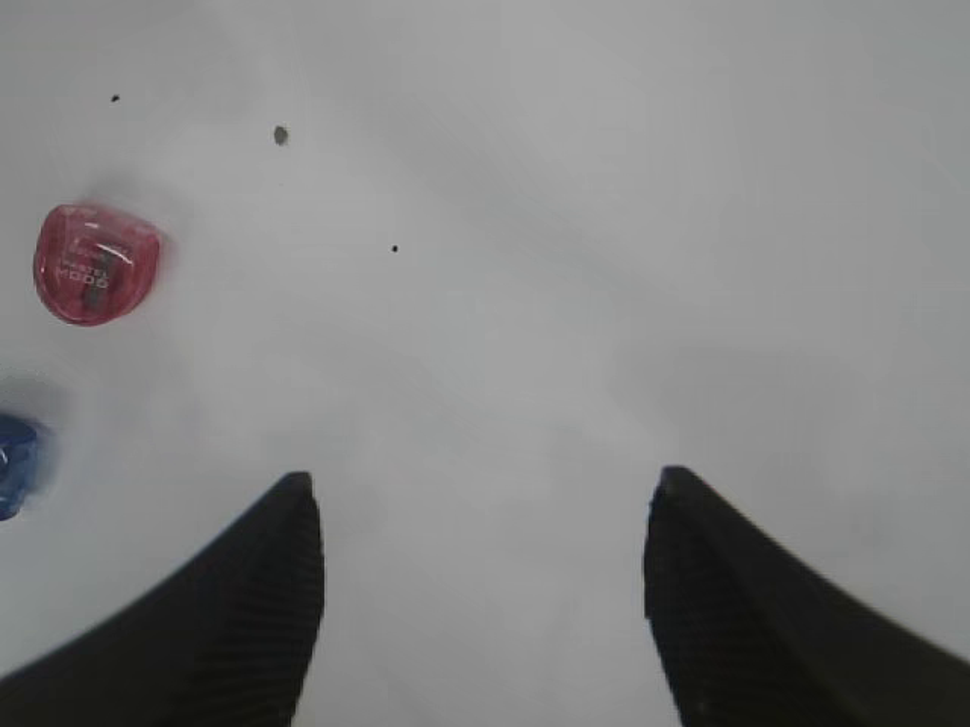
| the red pencil sharpener at (96, 261) side-to-side offset from the fingertips (mm) | left by 132 |
| lateral correction for the blue pencil sharpener at (18, 438) | left |
| gripper approach offset of the red pencil sharpener at (96, 261) (mm) | 153 |
| the blue pencil sharpener at (18, 438) distance along gripper axis (mm) | 141 |
